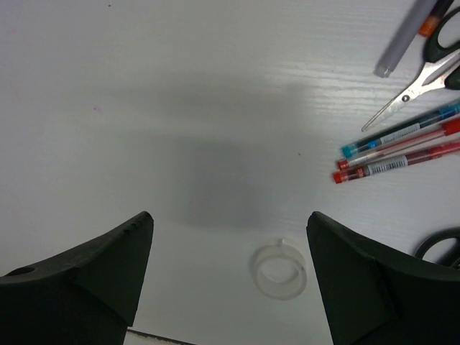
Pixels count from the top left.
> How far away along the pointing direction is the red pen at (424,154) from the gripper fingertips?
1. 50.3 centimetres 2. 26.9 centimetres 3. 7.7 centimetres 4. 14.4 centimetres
3
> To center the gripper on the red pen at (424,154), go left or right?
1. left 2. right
2
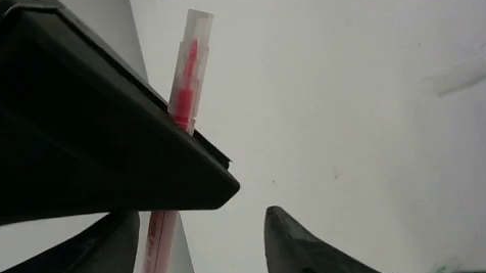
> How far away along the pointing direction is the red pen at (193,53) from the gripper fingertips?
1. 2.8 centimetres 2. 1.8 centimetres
1
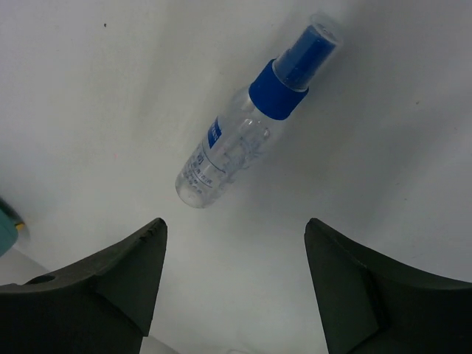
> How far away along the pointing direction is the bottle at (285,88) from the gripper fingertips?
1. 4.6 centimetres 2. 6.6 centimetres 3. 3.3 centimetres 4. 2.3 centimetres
4
